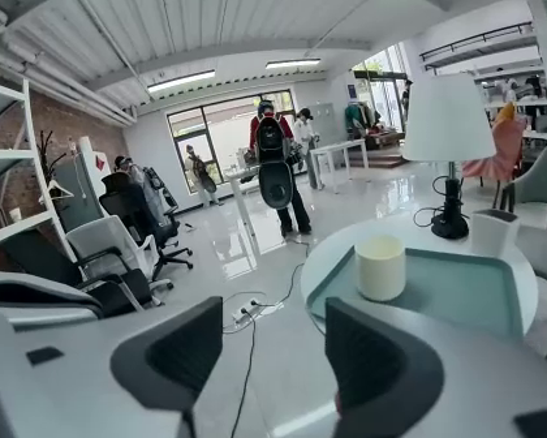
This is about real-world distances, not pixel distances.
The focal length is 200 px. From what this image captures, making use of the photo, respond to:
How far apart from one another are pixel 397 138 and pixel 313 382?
553.4 centimetres

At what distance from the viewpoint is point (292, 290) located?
53.91 inches

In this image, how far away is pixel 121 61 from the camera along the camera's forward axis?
6.426ft

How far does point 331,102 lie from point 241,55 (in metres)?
2.80

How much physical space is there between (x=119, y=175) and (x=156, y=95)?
336.5 centimetres

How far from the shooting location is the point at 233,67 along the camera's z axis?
3.36 metres

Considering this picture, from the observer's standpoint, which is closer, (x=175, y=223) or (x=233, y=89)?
(x=175, y=223)

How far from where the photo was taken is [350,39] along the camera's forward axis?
9.780ft

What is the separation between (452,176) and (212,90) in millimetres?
5054

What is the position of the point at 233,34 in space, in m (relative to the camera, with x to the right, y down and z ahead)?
(-0.605, -2.824, 2.277)

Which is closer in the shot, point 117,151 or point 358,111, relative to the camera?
point 117,151

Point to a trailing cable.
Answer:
[245,376]

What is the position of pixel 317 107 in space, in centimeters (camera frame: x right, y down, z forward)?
(112.6, -281.7, 451.0)

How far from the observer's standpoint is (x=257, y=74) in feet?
13.35

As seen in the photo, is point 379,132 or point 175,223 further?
point 379,132

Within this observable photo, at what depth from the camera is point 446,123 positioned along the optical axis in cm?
28.8

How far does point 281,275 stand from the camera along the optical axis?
5.085 feet

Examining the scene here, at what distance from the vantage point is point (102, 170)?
5.752 feet
